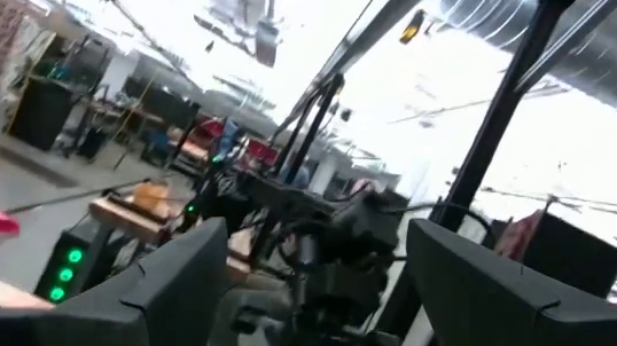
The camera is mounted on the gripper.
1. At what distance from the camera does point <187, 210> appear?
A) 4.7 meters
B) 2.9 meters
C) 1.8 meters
C
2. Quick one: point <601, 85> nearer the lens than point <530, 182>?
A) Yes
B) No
A
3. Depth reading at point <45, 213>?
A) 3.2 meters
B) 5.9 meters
A
